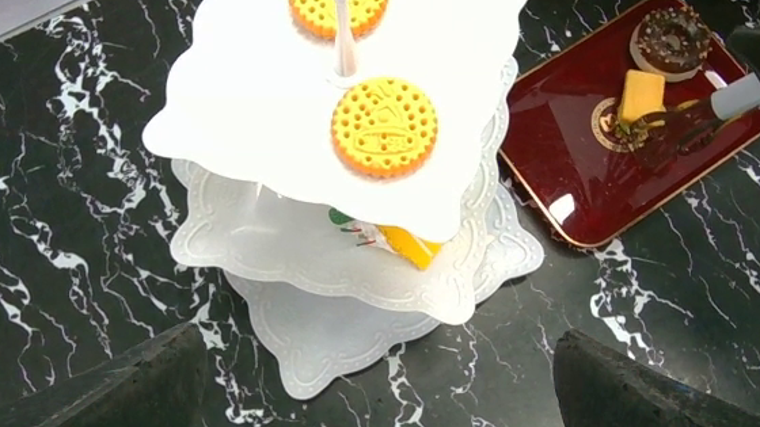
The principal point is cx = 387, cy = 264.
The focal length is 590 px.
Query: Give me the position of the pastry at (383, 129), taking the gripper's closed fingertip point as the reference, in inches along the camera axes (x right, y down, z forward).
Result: (0.0, -3.1, 4.5)
